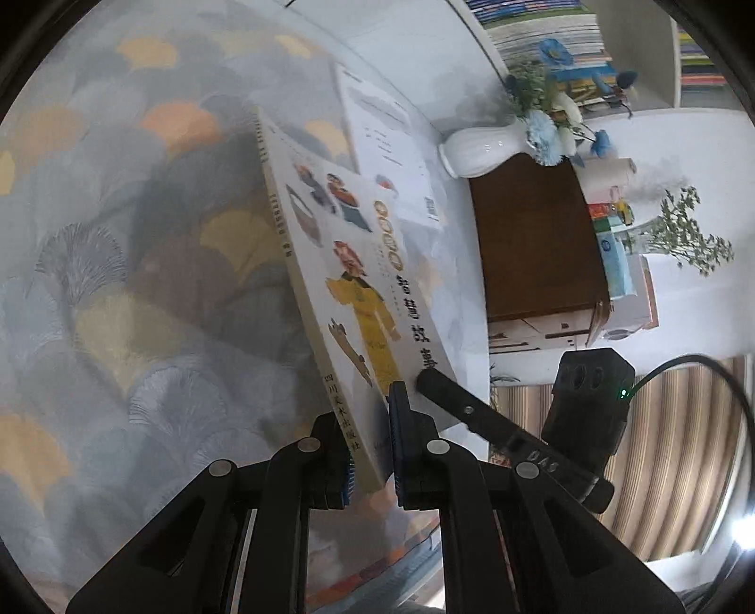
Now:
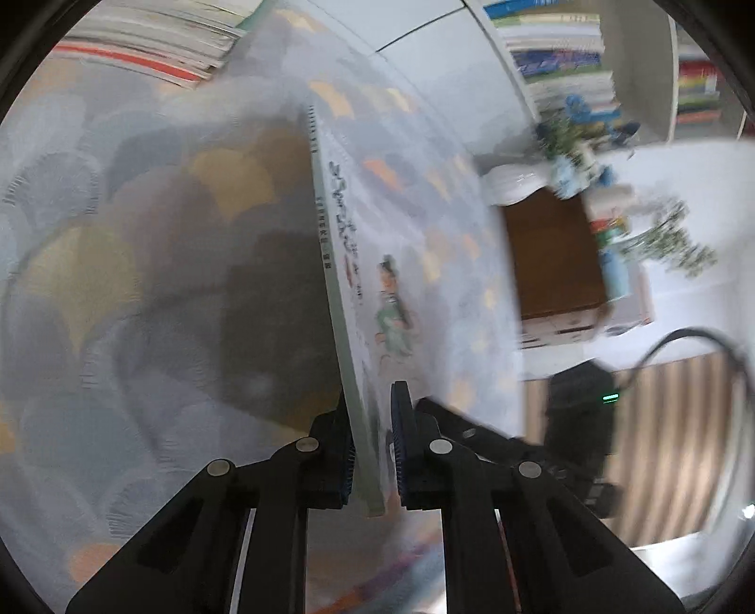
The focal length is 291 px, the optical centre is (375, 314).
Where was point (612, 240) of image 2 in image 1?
[612, 228]
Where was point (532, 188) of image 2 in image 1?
[504, 155]
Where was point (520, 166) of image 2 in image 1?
[488, 128]
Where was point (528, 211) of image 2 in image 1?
[504, 188]
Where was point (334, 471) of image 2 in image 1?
on the gripper
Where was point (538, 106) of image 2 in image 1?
[504, 56]
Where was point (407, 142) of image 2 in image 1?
[276, 85]
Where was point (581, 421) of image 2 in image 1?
moved
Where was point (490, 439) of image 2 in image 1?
on the gripper
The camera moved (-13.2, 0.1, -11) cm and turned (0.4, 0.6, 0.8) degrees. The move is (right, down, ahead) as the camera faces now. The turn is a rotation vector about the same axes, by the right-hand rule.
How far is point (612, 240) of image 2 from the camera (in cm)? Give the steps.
Same point in image 1: (612, 228)
Lens distortion: too large to triangulate
Depth by eye ≈ 77.0 cm
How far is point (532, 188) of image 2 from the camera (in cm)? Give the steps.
Same point in image 1: (504, 155)
Lens distortion: too large to triangulate
Depth by eye ≈ 52.9 cm
